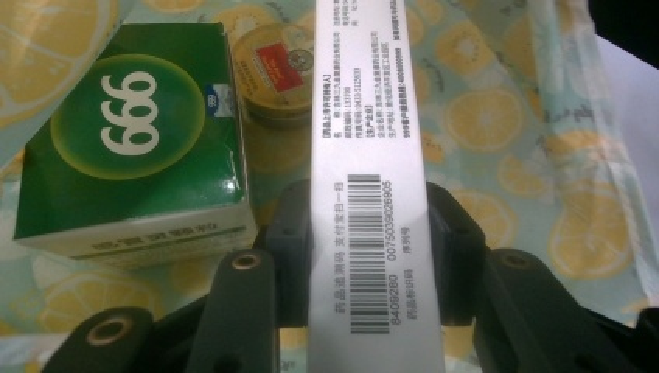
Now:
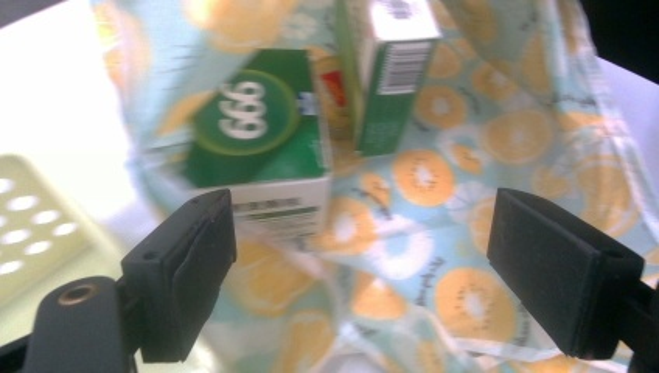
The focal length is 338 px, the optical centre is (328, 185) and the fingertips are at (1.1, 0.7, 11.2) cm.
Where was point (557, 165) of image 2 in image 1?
[532, 161]
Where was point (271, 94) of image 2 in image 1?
[168, 88]
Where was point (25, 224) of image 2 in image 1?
out of view
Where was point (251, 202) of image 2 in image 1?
[147, 235]
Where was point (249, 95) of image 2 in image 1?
[139, 92]
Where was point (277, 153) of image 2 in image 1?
[176, 172]
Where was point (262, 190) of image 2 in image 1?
[159, 223]
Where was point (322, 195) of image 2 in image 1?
[246, 216]
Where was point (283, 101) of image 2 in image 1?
[186, 99]
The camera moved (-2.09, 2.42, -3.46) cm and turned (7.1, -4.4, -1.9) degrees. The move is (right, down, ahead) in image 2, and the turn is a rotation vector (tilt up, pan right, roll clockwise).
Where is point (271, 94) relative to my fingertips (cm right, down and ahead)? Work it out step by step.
Match in image 1: (168, 88)
Lens distortion: small
With the camera's turn undone = (168, 88) rotated by (-7.1, 4.4, 1.9) degrees = (205, 130)
Disparity in x = 205 − 271 = -66 px
Pixels from centre = 205 − 328 = -123 px
Depth = (focal length × move right − pixels from centre × move ahead) ÷ disparity = (338 × (-2.09) − (-123) × (-3.46)) ÷ (-66) = (-706.42 − 425.58) ÷ (-66) = -1132 ÷ (-66) = 17.2 cm
Right of the camera = (x − centre x) × depth ÷ focal length = (271 − 328) × 17.2 ÷ 338 = -2.9 cm
Down from the camera = (y − centre y) × depth ÷ focal length = (94 − 185) × 17.2 ÷ 338 = -4.6 cm
From the fingertips = (right, down, depth) − fingertips = (-2.9, -4.6, 17.2) − (1.1, 0.7, 11.2) = (-4.0, -5.3, 6.0) cm
Between the fingers? no
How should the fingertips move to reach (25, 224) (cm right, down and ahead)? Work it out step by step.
Match in image 1: out of view, so can't triangulate
Estimated depth ≈ 16.9 cm
Right of the camera ≈ -15.3 cm
Down from the camera ≈ 2.0 cm
From the fingertips = (right, down, depth) − fingertips = (-15.3, 2.0, 16.9) − (1.1, 0.7, 11.2) = (-16.4, 1.3, 5.7) cm
Between the fingers? no
